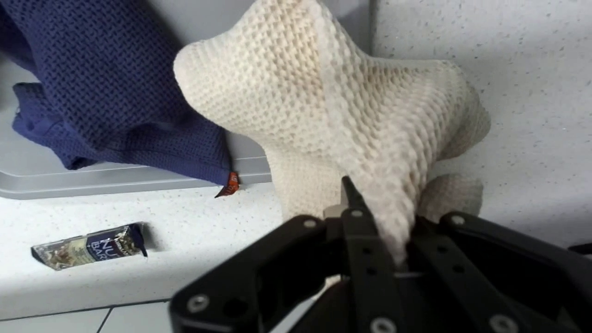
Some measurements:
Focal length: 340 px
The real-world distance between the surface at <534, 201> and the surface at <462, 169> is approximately 9.0 cm.
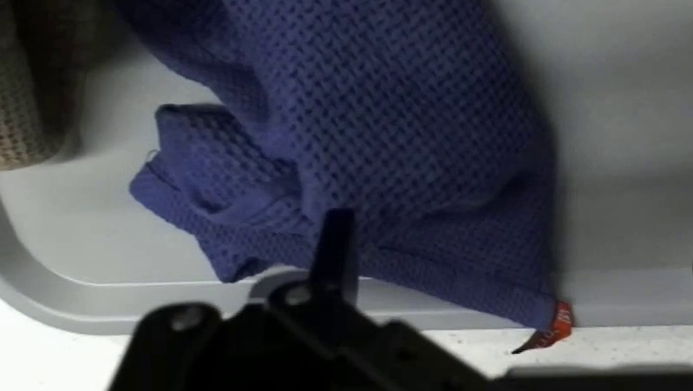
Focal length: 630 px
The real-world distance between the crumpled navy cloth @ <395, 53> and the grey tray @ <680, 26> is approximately 11.5 cm.
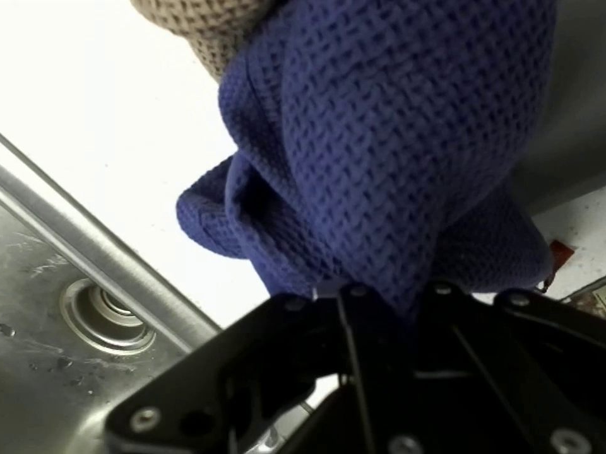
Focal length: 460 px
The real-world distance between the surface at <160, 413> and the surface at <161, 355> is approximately 50.3 cm.
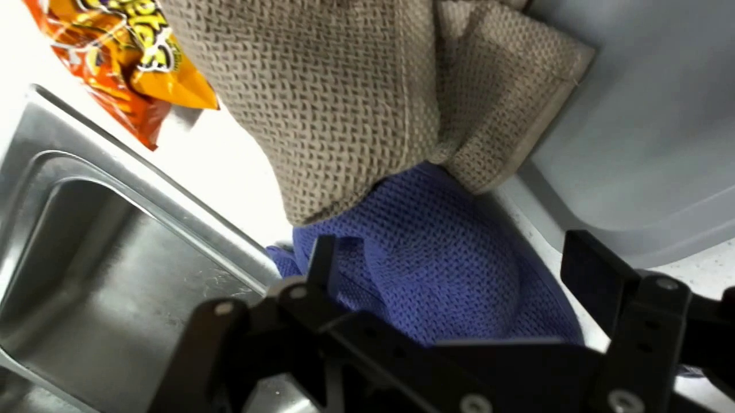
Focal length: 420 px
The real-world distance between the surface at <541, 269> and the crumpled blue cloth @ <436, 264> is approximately 8.9 cm.
